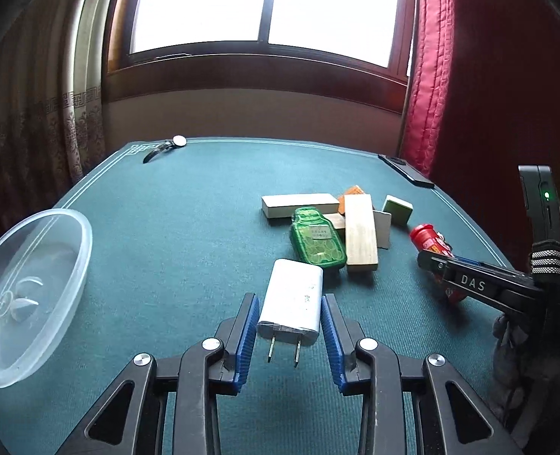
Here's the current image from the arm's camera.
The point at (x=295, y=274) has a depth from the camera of 12 cm.
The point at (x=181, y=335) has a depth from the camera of 14 cm.
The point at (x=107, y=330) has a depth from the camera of 13 cm.
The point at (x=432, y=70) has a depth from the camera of 43 cm.
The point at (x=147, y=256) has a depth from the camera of 20 cm.
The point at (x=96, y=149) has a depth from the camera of 61 cm.
